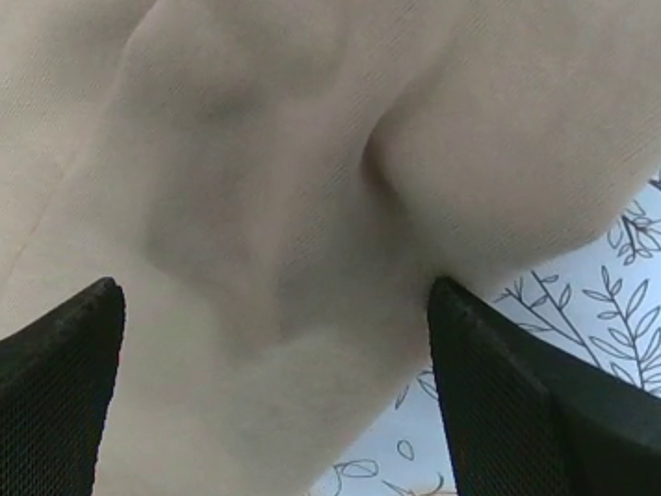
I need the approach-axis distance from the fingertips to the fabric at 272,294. ~0.6cm
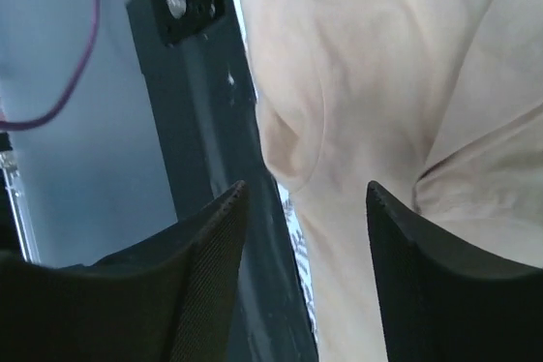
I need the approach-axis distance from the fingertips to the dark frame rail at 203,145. ~10.3cm
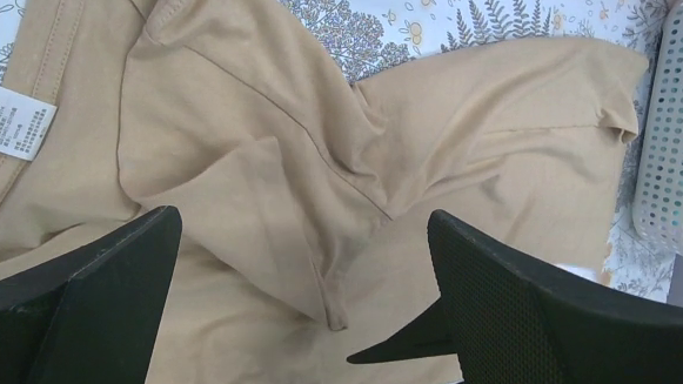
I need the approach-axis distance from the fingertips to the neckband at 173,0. ~14.4cm
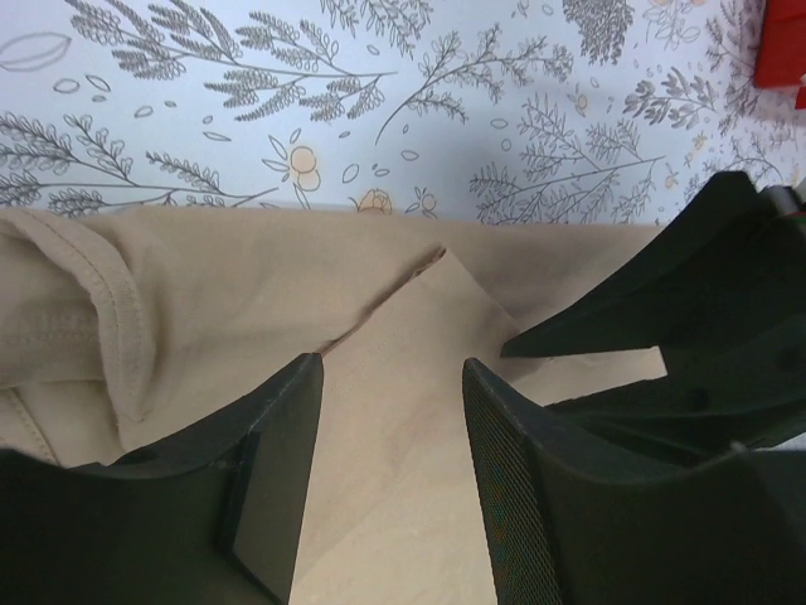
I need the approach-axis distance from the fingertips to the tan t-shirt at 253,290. ~4.1cm
